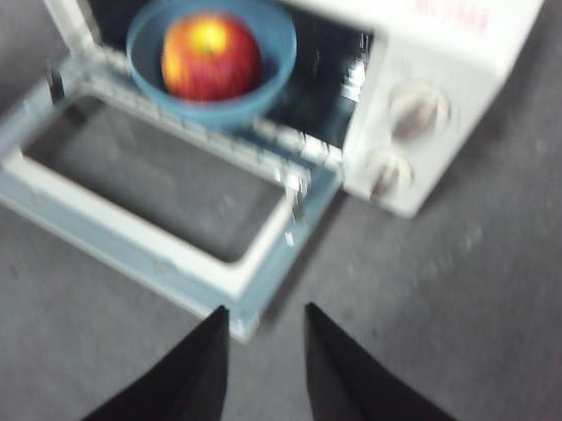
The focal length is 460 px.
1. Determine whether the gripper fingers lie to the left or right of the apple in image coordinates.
right
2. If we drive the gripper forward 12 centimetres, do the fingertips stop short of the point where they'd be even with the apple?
yes
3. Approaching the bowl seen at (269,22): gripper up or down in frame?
up
